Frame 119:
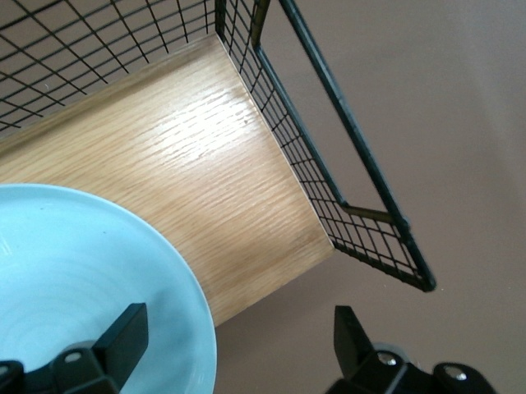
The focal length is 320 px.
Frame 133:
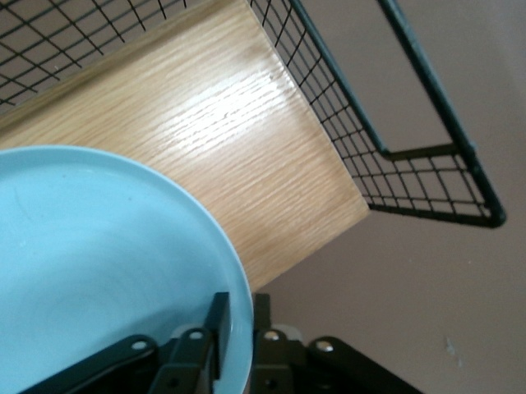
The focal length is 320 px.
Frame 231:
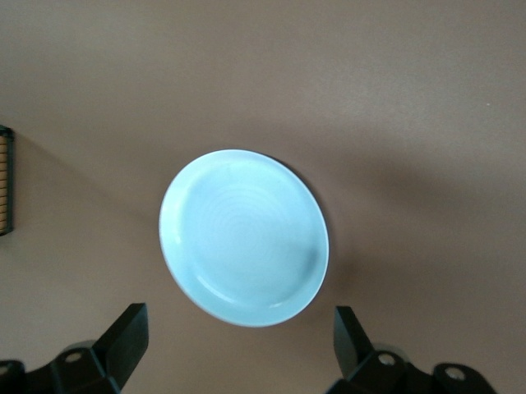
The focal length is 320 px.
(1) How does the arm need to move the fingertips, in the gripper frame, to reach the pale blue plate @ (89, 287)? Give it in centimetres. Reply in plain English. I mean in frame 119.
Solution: Expressed in the hand's own frame, the displacement to the pale blue plate @ (89, 287) is 8.6 centimeters to the left, 0.8 centimeters up and 1.4 centimeters forward.
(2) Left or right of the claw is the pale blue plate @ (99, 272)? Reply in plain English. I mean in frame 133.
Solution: With respect to the fingers, the pale blue plate @ (99, 272) is located on the left.
